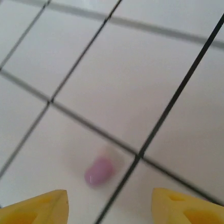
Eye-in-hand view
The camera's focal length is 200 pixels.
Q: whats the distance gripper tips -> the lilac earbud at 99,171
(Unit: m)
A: 0.053 m
